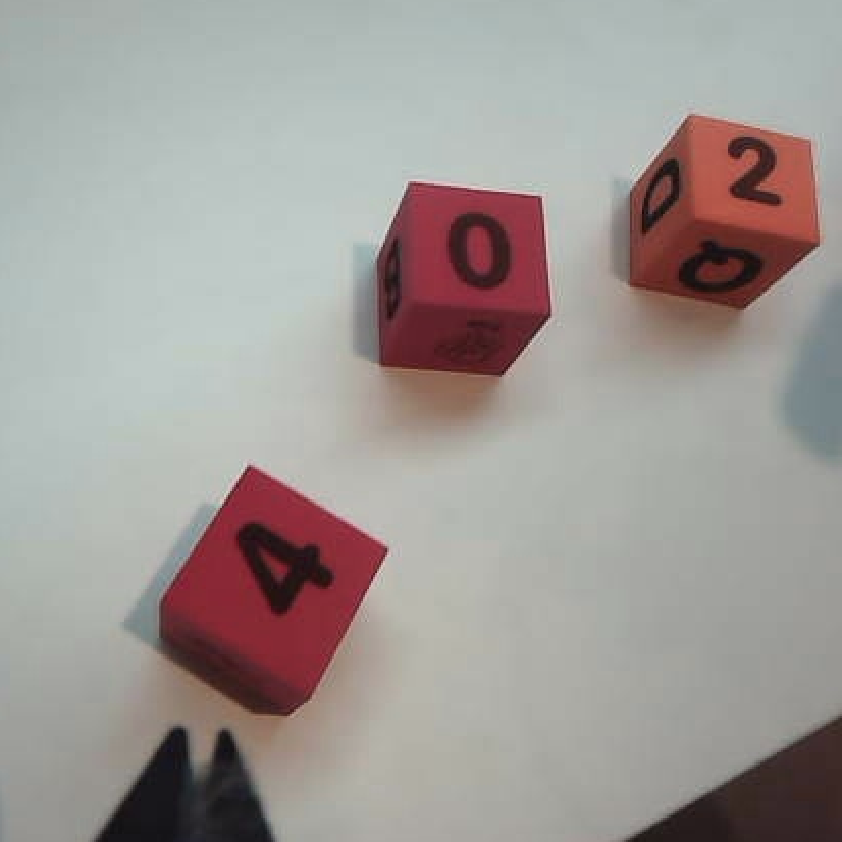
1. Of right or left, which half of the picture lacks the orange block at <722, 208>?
left
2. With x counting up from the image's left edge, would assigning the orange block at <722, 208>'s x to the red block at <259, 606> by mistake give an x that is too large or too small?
too large
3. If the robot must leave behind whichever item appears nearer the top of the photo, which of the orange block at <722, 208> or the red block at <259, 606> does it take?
the red block
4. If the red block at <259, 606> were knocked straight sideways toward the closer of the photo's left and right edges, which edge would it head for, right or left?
left
